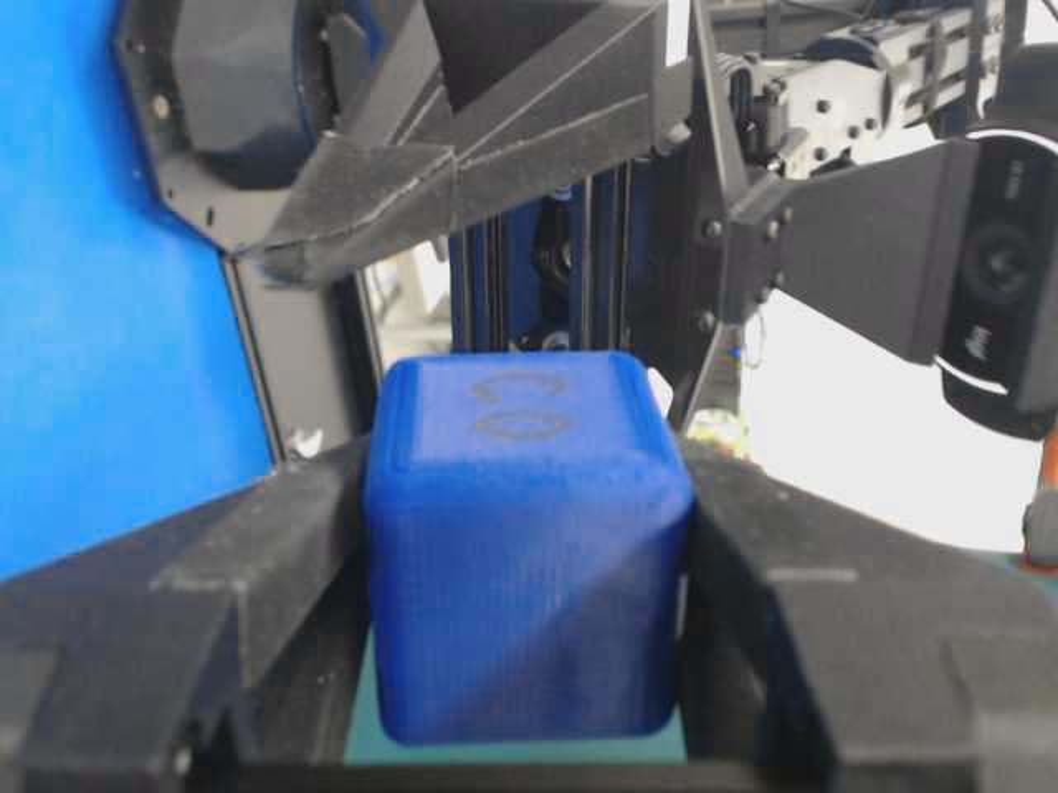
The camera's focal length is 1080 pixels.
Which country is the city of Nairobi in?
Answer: Kenya
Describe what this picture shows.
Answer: A dark robot gripper holds a blue block above a green surface, with other robot parts, a mounted camera and a bright blue panel behind it.
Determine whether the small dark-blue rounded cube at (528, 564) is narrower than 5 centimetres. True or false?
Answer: true
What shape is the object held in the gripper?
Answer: It is a cube with rounded edges and corners.
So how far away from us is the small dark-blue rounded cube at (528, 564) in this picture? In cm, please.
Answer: 11.4 centimetres
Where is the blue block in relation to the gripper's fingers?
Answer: The blue block is between the two dark fingers of the gripper.
